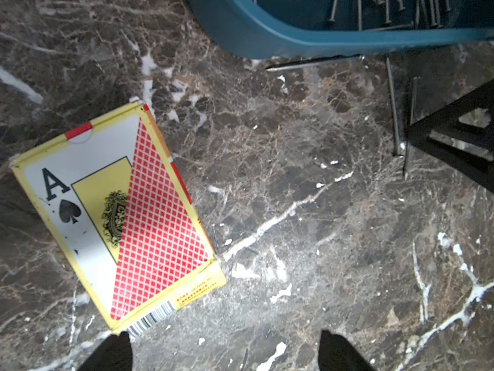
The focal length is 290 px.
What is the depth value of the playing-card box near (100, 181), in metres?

0.142m

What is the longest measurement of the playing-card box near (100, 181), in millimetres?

102mm

